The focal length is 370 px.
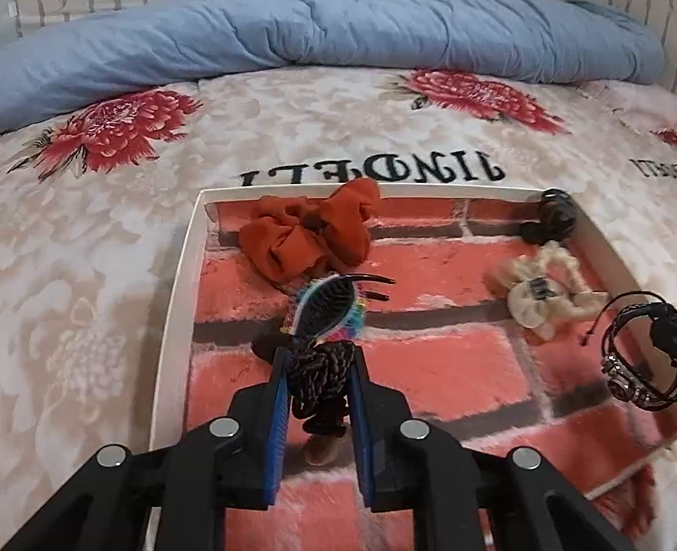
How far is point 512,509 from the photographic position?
55mm

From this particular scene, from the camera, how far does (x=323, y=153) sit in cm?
36.3

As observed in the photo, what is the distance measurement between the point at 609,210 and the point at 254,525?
43.3cm

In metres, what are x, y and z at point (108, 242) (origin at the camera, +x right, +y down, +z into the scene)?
(-0.185, -0.026, 0.257)

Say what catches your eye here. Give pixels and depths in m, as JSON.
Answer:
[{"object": "blue duvet", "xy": [259, 37], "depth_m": 0.511}, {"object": "floral blanket", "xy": [20, 271], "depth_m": 0.229}]

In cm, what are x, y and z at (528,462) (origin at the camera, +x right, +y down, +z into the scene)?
(4.0, 3.8, 6.2)

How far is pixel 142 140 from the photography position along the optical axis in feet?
1.264

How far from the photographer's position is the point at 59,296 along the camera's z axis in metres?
0.215

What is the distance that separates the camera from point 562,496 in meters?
0.051

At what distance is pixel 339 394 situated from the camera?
111 millimetres

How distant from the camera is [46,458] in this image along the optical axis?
139 mm

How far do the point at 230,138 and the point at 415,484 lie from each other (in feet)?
1.300

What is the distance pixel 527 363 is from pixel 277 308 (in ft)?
0.536

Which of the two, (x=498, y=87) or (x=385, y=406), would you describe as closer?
(x=385, y=406)

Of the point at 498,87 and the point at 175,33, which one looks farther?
the point at 498,87

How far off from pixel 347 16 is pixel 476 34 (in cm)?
25.9

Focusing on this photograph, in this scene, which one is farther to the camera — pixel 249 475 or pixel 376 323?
pixel 376 323

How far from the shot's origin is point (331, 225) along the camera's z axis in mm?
215
